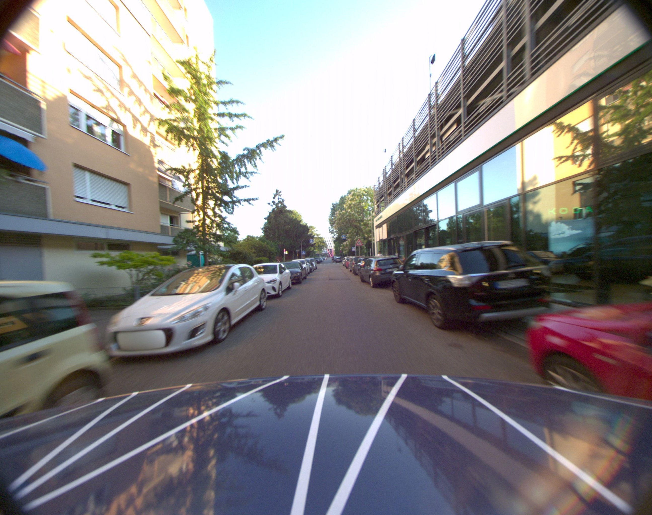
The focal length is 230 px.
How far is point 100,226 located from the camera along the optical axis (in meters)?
9.47

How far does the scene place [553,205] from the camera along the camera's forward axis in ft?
85.5

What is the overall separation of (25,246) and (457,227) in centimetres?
1544

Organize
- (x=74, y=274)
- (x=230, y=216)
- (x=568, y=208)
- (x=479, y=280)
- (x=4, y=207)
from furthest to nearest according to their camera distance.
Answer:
(x=568, y=208)
(x=230, y=216)
(x=74, y=274)
(x=4, y=207)
(x=479, y=280)

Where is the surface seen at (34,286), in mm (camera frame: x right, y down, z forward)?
(-9385, 853, 7349)

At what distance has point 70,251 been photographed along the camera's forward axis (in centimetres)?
838

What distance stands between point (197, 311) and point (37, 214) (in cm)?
771

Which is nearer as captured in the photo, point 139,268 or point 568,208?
point 139,268

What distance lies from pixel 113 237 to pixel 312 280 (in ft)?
35.5

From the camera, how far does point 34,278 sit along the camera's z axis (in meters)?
7.34

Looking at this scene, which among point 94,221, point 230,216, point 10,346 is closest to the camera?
point 10,346

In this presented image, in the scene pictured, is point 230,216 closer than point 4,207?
No

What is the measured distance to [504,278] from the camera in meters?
3.72

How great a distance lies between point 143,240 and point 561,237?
92.0 feet

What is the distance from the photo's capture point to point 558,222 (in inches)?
971

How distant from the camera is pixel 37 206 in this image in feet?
23.5

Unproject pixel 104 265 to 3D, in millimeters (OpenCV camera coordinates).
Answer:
(-8163, 186, 8369)

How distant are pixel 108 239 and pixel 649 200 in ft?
110

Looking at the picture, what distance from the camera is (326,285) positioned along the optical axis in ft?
44.9

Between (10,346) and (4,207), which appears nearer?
(10,346)

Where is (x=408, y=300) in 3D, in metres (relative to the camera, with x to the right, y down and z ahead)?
(2.53, 1.27, 7.10)

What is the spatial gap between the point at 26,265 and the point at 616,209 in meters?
28.9

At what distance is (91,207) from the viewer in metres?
9.03
